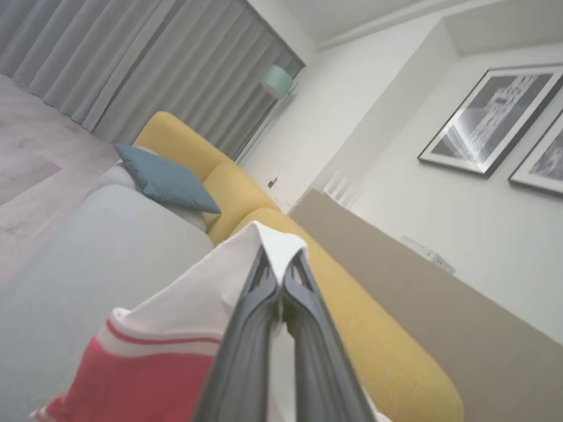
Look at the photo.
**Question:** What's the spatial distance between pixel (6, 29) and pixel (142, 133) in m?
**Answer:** I get 1.67 m.

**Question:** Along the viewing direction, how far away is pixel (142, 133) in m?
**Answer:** The camera is 2.44 m from pixel (142, 133).

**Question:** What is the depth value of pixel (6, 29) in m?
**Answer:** Close to 2.49 m.

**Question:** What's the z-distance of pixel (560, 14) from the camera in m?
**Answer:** The depth is 1.25 m.

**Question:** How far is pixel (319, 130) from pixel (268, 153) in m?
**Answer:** ~0.71 m

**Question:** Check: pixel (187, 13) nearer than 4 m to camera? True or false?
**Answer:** true

